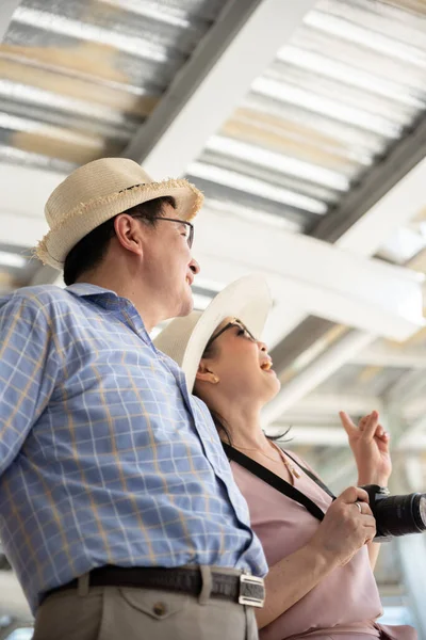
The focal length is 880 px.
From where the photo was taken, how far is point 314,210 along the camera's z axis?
470 cm

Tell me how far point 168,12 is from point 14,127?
0.92 metres

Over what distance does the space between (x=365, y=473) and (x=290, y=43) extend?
1.92 meters

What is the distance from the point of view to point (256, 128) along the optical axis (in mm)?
4090

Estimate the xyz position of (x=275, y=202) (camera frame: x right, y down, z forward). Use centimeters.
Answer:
(32, -61, 458)

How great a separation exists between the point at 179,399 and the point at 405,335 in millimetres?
3643

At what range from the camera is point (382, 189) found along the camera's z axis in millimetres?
4352

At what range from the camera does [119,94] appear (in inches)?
148

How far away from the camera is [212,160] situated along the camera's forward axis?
426cm

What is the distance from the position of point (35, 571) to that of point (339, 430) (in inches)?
246

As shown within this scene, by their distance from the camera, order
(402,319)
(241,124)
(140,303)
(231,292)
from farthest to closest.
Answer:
(402,319), (241,124), (231,292), (140,303)

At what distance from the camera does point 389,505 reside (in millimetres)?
2207

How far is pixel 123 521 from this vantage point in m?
1.49

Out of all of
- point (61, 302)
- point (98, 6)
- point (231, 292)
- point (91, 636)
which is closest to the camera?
point (91, 636)

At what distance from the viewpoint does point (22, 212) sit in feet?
12.7

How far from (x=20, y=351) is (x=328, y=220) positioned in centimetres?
335

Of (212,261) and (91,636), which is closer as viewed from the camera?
(91,636)

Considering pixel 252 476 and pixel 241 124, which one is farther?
pixel 241 124

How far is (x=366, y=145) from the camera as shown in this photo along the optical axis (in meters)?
4.26

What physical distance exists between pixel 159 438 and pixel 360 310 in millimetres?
3474

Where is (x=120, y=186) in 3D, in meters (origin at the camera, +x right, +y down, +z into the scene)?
(-0.23, -0.33, 2.16)

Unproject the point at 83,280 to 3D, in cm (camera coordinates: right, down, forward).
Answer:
(-30, -9, 206)

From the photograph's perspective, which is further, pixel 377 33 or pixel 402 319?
pixel 402 319
